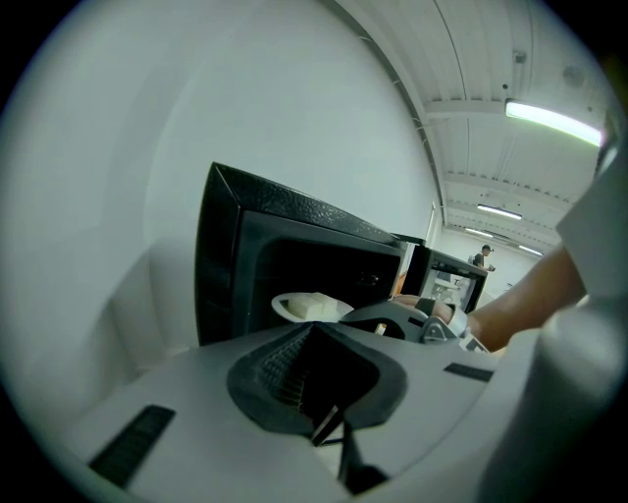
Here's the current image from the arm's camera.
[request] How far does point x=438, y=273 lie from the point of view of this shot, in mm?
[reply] 302
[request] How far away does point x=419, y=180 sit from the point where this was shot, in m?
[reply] 1.739
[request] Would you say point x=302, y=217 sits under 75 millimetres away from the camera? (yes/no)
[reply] No
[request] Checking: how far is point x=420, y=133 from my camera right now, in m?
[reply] 1.509
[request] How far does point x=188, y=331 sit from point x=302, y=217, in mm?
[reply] 640
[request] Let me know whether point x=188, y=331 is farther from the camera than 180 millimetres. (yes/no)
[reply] Yes
